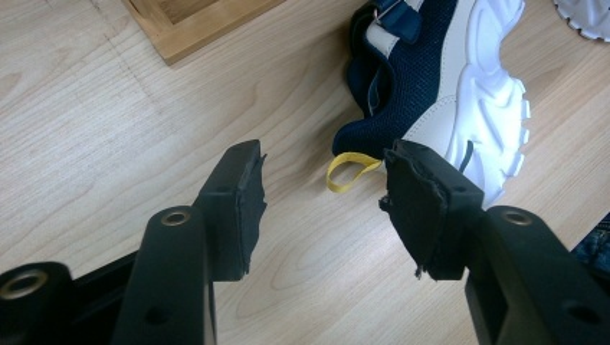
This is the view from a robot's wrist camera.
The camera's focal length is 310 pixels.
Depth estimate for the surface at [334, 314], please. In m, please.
Looks like 0.220 metres.
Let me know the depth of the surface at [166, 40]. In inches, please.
That's 8.8 inches.
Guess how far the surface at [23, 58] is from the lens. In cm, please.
Somewhere near 21.6 centimetres.
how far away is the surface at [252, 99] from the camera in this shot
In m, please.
The surface at [252, 99] sits about 0.236 metres away.
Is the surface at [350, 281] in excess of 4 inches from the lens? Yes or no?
yes
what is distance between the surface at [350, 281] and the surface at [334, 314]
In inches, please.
I'd say 1.0 inches.
